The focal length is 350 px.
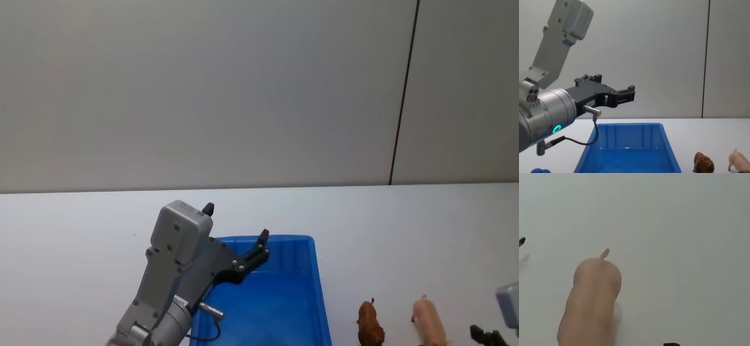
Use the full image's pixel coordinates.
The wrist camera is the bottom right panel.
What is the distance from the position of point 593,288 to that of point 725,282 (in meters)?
0.13

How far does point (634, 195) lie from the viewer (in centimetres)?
35.3

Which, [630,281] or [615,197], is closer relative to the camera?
[630,281]

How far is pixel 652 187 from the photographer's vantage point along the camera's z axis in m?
0.37

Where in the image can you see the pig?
(588, 316)

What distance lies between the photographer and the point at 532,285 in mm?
256

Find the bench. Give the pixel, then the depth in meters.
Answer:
(741, 232), 0.341 meters

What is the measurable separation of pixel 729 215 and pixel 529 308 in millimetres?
215

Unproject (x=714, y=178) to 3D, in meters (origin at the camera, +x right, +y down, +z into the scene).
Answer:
(0.084, -0.086, 0.396)

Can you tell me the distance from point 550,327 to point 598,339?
5.6 centimetres

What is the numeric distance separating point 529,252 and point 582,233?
51mm

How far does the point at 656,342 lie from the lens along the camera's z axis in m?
0.24

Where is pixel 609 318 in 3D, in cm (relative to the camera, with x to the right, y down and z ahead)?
(-1.5, 3.5, 20.7)

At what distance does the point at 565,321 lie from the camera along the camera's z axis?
0.636ft

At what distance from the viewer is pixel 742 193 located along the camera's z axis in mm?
384

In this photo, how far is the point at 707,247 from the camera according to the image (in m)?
0.32

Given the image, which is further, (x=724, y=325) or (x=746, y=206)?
(x=746, y=206)

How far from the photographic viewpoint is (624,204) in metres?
0.34

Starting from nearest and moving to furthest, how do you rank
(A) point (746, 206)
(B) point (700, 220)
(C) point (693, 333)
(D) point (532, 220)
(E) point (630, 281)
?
1. (C) point (693, 333)
2. (E) point (630, 281)
3. (D) point (532, 220)
4. (B) point (700, 220)
5. (A) point (746, 206)
